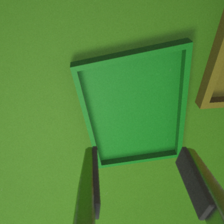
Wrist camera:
whats the distance to the tray at pixel x=135, y=101 from the gripper fingers
I estimate 142 millimeters.
